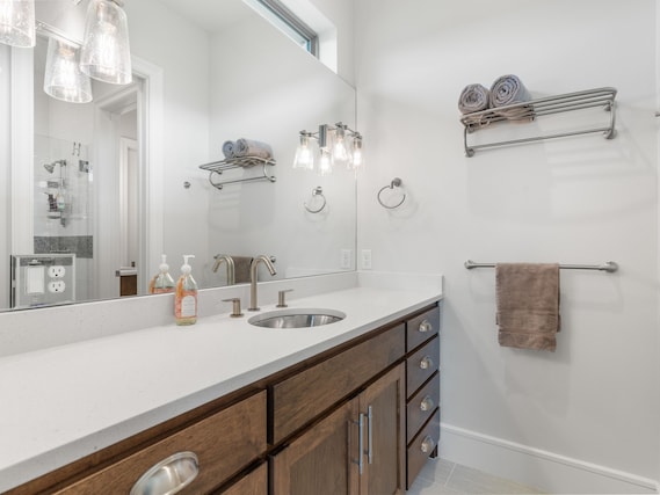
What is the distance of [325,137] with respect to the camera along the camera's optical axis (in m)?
1.98

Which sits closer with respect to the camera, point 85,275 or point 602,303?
point 85,275

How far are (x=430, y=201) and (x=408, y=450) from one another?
1220mm

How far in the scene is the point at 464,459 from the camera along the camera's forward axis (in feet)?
5.98

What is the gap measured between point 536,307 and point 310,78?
1.65m

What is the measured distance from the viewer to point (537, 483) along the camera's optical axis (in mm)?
1641

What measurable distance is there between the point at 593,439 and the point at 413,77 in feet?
6.55

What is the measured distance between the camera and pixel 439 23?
6.32 feet

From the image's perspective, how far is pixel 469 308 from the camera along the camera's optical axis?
1825mm

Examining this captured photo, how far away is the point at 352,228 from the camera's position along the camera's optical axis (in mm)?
2194

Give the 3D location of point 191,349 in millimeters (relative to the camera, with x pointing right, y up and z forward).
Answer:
(-351, -260, 903)

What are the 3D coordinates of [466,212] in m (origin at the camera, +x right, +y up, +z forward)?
(0.72, 0.18, 1.84)

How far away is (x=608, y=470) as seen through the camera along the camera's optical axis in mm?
1515

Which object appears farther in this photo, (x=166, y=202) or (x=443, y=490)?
(x=443, y=490)

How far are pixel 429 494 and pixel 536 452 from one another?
546mm

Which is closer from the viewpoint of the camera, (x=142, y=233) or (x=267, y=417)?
(x=267, y=417)

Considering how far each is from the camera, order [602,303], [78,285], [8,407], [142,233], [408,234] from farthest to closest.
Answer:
[408,234], [602,303], [142,233], [78,285], [8,407]

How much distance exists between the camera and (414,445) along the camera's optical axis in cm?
153

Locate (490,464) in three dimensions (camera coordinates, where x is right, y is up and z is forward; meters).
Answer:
(0.80, -1.08, 1.76)

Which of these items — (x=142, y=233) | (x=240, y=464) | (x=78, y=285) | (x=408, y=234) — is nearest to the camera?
(x=240, y=464)

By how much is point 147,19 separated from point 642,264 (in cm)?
209

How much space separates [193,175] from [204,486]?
1.04 meters

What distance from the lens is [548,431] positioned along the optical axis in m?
1.64
